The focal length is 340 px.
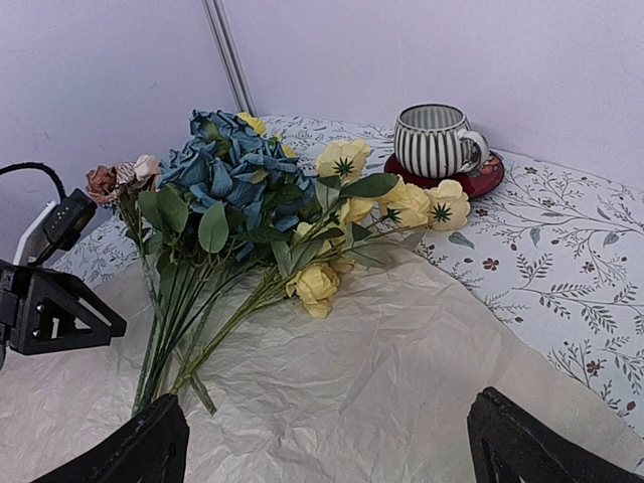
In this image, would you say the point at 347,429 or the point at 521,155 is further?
the point at 521,155

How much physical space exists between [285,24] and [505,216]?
0.518 metres

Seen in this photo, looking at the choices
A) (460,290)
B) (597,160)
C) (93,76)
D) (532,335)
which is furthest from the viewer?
(93,76)

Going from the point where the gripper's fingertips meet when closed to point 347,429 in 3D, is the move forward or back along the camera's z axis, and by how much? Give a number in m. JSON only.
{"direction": "forward", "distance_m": 0.126}

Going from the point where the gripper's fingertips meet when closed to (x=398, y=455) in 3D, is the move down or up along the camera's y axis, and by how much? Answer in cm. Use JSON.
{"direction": "down", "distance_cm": 9.5}

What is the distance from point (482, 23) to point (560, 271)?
323mm

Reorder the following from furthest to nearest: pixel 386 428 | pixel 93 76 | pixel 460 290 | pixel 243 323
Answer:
pixel 93 76, pixel 243 323, pixel 460 290, pixel 386 428

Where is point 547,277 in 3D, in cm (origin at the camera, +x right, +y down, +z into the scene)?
(21.4, 3.5, 27.9)

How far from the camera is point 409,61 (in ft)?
1.526

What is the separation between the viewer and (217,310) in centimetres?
33.6

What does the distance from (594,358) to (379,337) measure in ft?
0.614

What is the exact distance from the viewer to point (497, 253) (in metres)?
0.317

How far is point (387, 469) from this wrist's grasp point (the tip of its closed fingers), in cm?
14.9

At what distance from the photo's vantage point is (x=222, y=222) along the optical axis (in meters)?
0.295

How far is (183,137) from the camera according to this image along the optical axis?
706 mm

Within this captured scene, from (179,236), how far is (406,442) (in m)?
0.270

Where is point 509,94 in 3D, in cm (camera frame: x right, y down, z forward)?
(25.4, -20.1, 39.4)

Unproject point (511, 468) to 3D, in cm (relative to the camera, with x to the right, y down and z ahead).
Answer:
(5.2, 6.3, 7.1)

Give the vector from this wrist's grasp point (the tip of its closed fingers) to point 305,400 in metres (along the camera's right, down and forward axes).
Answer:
(-0.016, 0.071, 0.150)

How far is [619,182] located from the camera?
345 millimetres

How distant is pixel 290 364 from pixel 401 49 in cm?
46.1

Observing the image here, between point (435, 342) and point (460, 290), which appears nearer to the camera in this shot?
point (435, 342)

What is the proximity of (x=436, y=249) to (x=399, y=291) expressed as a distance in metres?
0.070

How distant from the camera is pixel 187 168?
30.8cm

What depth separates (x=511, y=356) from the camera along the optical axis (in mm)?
232

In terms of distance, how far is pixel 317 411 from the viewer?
0.767ft

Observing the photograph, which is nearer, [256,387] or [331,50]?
[256,387]
